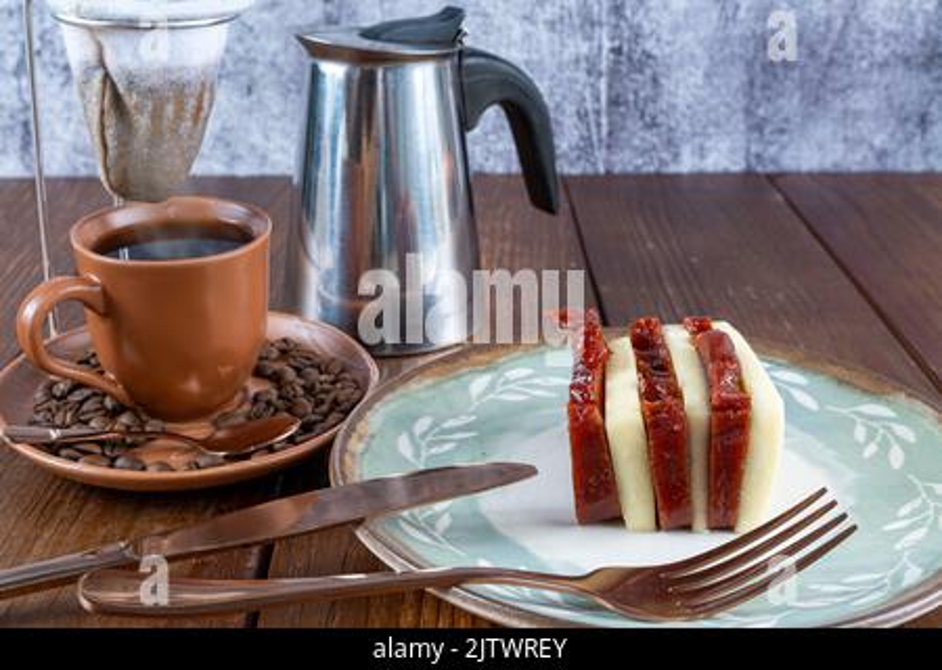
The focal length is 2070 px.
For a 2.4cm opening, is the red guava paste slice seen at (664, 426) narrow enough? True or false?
true
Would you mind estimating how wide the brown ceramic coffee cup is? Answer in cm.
6.8cm
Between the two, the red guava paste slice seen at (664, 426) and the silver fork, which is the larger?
the silver fork
